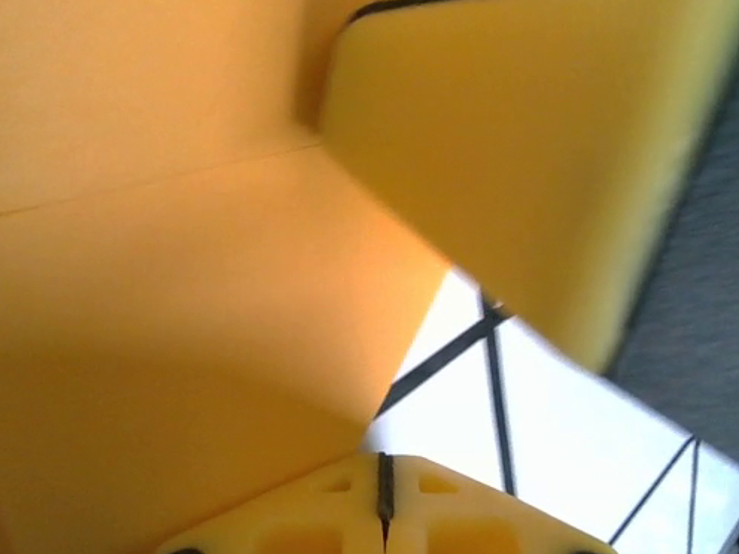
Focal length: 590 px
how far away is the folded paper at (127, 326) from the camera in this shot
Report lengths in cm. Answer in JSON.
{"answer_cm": 6.2}
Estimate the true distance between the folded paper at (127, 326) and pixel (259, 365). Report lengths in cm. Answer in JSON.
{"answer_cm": 1.8}
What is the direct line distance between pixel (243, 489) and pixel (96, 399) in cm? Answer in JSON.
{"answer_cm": 2.5}
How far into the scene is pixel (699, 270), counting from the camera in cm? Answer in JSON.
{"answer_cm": 4.8}
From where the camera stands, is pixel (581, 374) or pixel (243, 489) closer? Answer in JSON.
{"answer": "pixel (243, 489)"}
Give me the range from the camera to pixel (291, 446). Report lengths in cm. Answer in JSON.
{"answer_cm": 8.2}
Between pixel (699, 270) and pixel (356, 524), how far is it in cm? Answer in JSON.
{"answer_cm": 4.7}
